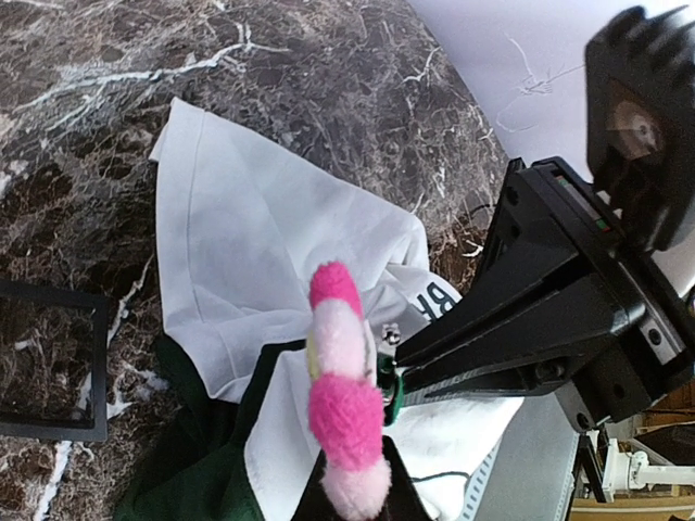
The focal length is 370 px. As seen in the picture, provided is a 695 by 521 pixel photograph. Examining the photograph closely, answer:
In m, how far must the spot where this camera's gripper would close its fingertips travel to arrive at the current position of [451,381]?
0.040

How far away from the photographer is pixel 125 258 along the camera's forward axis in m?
0.176

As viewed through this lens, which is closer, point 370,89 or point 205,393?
point 205,393

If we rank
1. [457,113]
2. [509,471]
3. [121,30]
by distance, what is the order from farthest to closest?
[457,113] > [509,471] > [121,30]

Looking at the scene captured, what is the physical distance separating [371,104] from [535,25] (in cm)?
39.2

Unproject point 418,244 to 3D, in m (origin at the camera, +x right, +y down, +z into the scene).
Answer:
(0.060, -0.011, 0.292)

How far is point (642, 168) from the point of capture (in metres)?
0.066

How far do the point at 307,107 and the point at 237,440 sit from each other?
0.830ft

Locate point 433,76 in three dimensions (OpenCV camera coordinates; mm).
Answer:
(130, -259, 480)

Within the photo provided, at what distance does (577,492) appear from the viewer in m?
0.610

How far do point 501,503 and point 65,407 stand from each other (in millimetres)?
471

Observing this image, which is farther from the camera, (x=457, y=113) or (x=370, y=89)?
(x=457, y=113)

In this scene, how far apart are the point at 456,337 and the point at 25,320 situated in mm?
191

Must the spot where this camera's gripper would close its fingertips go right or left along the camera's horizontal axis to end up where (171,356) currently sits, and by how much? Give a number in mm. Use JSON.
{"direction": "left", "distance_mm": 88}

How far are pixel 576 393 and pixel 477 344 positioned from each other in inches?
2.45

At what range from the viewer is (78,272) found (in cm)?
15.7

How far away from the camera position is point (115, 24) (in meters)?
0.187

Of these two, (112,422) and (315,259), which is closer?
(112,422)

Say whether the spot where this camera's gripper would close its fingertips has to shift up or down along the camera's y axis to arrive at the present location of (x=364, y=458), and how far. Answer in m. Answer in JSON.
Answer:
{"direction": "up", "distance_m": 0.022}

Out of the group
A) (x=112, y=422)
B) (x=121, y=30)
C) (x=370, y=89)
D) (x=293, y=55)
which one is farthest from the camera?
(x=370, y=89)

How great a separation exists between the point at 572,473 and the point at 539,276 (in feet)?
2.520

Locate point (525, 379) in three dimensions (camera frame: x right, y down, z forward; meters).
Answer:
(0.072, 0.048, 0.130)

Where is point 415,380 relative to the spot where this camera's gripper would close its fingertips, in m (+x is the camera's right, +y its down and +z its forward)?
(0.020, -0.015, 0.020)

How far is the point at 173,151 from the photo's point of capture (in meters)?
0.193

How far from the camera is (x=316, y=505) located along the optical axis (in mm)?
64

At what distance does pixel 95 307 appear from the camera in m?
0.144

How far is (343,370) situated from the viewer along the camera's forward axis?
61 mm
